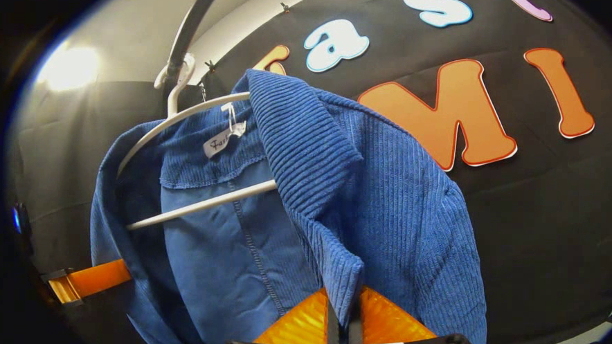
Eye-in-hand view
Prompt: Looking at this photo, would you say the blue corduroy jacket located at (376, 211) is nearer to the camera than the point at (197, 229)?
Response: yes

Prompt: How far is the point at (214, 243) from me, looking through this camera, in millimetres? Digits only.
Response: 194

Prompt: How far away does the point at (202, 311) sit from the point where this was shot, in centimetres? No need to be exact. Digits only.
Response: 17

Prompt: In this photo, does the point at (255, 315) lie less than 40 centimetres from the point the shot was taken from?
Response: yes

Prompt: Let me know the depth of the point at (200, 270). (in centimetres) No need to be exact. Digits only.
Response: 19

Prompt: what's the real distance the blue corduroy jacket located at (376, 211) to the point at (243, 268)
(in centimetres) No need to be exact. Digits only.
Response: 14

